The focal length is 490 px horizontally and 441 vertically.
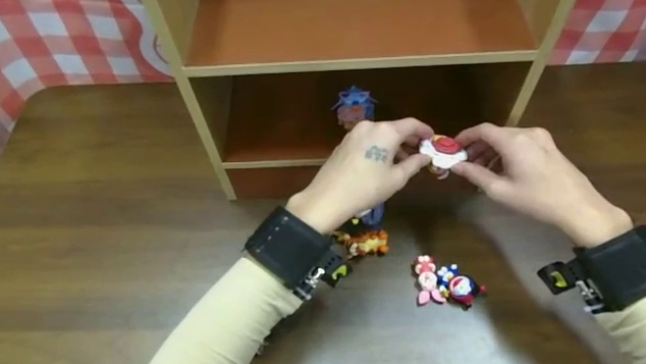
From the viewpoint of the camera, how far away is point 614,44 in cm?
71.7

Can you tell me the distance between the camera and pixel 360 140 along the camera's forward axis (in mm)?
440

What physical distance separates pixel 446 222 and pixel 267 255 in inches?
10.95

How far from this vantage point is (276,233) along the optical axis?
402mm

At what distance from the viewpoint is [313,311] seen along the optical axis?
52.9 centimetres

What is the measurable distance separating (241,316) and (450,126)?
32.2 centimetres

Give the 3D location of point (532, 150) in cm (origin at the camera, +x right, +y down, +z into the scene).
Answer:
(17.8, -2.9, 42.5)

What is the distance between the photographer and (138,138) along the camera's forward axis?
71.8 cm

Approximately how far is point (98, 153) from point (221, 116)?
0.222m

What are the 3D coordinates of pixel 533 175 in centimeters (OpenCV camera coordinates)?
(18.0, -0.6, 42.5)

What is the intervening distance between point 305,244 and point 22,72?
585mm

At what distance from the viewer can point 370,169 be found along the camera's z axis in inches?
16.84

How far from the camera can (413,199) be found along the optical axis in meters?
0.621

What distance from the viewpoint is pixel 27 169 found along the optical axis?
0.669 m

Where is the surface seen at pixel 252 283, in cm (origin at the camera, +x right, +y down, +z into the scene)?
(-5.6, 9.1, 39.5)

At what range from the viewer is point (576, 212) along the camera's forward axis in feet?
1.331

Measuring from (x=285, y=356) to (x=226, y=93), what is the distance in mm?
334

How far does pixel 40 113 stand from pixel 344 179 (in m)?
0.555
